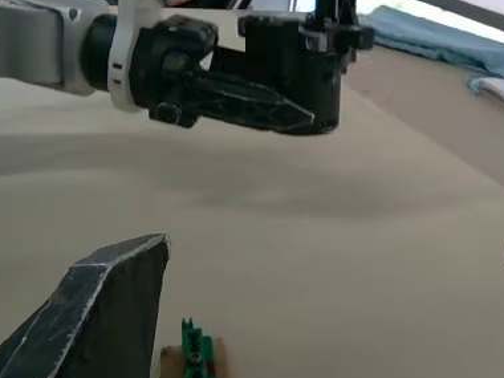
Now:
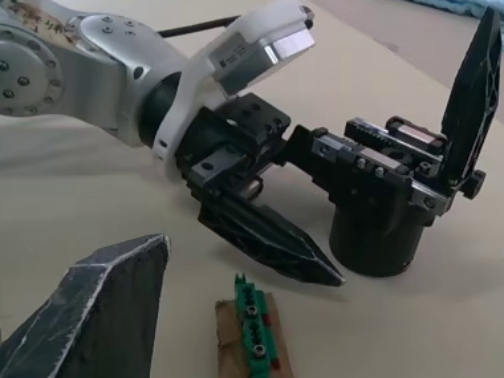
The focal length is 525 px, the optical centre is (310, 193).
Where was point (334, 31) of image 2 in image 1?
hidden
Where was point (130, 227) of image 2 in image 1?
hidden
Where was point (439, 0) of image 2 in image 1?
[412, 46]
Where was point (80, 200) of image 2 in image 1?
[28, 241]
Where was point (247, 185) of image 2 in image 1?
moved
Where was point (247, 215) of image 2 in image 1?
moved
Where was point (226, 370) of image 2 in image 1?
out of view
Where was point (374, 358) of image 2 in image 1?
out of view
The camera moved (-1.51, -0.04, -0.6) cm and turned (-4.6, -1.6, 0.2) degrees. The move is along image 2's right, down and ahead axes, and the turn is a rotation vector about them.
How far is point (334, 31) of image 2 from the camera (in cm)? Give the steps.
In image 1: hidden, so can't triangulate
Estimated depth ≈ 58.3 cm
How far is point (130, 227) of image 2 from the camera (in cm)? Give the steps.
In image 1: hidden, so can't triangulate
Estimated depth ≈ 27.0 cm
